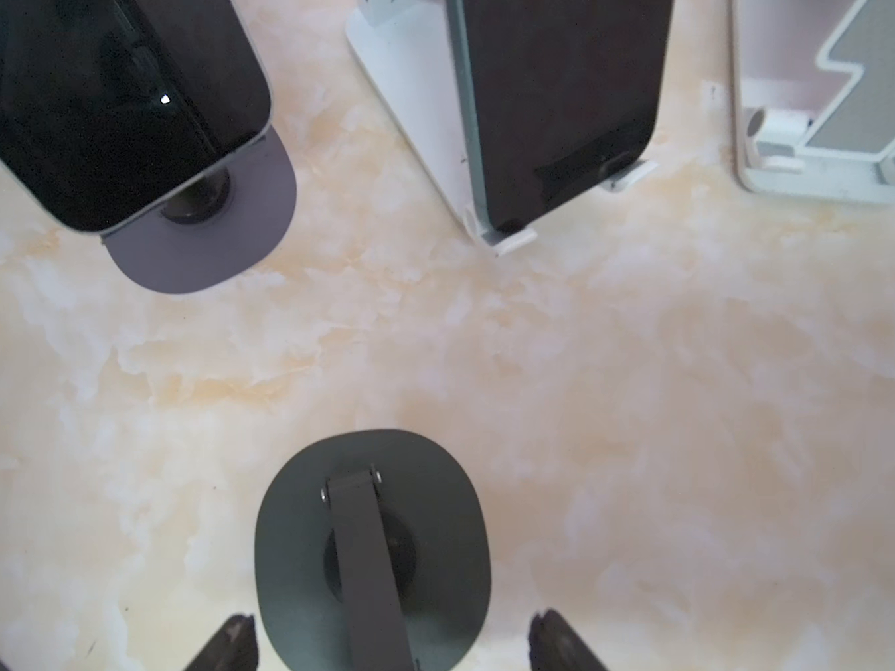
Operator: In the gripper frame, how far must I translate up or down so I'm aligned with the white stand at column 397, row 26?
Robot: up 13 centimetres
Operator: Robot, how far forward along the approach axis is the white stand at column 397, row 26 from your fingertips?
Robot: 17 centimetres
